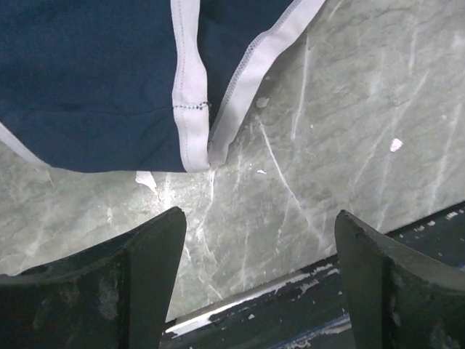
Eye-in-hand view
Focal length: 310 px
To be level with the cloth at (112, 83), the gripper must still advance 59 millimetres.
To bring the tool in line with the cloth at (112, 83), nudge it left.
